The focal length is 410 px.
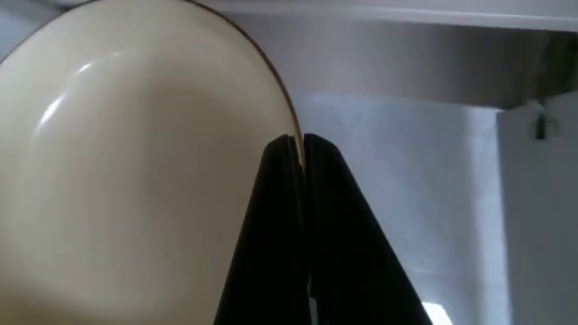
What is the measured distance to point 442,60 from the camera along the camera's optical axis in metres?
0.473

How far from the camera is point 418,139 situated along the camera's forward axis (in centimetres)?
59.9

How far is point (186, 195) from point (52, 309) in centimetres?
6.3

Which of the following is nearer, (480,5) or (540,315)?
(480,5)

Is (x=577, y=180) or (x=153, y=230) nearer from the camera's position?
(x=153, y=230)

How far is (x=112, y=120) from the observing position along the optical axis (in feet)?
0.500

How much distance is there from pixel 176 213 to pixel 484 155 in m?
0.539

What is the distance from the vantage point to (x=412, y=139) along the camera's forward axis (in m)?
0.600

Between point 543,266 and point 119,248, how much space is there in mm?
379

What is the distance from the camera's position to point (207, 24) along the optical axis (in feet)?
0.439

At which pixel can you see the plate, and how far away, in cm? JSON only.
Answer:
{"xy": [111, 184], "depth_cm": 15.2}

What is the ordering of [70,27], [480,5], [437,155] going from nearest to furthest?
[70,27] → [480,5] → [437,155]

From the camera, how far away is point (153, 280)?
0.148m

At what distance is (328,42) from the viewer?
19.34 inches

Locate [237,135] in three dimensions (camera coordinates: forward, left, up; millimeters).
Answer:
(143, 18, 9)

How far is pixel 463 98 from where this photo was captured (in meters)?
0.474

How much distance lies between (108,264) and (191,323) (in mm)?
38

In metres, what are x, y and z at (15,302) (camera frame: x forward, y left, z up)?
(0.141, 0.098, -0.050)
